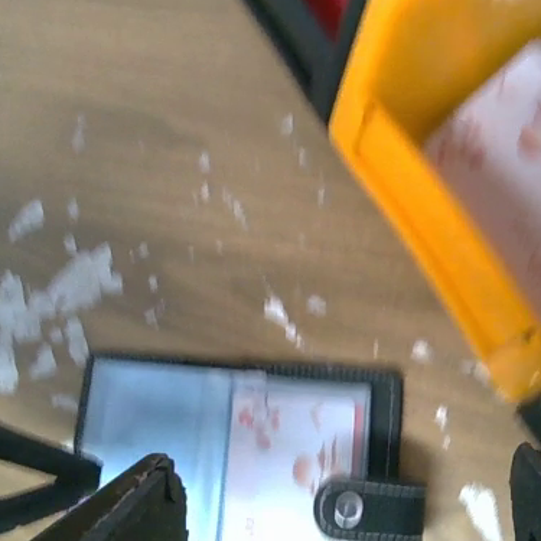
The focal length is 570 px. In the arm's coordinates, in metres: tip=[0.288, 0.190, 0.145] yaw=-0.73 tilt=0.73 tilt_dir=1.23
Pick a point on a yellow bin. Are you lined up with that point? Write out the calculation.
Yellow bin: pixel (432, 41)
Where the gripper would land if lowered straight down: (459, 441)
Gap right in the image ≈ 0.007 m, ignoring height (the point only appears left of the landing spot because of the viewpoint)
Gap up in the image ≈ 0.130 m
Image right, in the arm's axes = (cos(yaw), sin(yaw)) = (cos(-0.73), sin(-0.73)) = (0.745, -0.667)
Image up, in the arm's axes = (-sin(yaw), cos(yaw)) = (0.667, 0.745)
Move = gap right × image right + gap up × image up = 0.007 × (0.745, -0.667) + 0.130 × (0.667, 0.745) = (0.092, 0.092) m
Target = tip + move = (0.288, 0.190) + (0.092, 0.092) = (0.380, 0.282) m
Distance to move = √(0.092² + 0.092²) = 0.130 m
Lined up (within 0.02 m)? 0.130 ≥ 0.02, so no
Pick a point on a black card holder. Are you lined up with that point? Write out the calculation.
Black card holder: pixel (367, 509)
Where the gripper would land if lowered straight down: (459, 441)
Gap right in the image ≈ -0.032 m
Gap up in the image ≈ -0.023 m
Image right, in the arm's axes = (cos(yaw), sin(yaw)) = (cos(-0.73), sin(-0.73)) = (0.745, -0.667)
Image up, in the arm's axes = (-sin(yaw), cos(yaw)) = (0.667, 0.745)
Move = gap right × image right + gap up × image up = -0.032 × (0.745, -0.667) + (-0.023) × (0.667, 0.745) = (-0.039, 0.004) m
Target = tip + move = (0.288, 0.190) + (-0.039, 0.004) = (0.249, 0.194) m
Distance to move = √((-0.039)² + 0.004²) = 0.039 m
Lined up (within 0.02 m)? 0.039 ≥ 0.02, so no
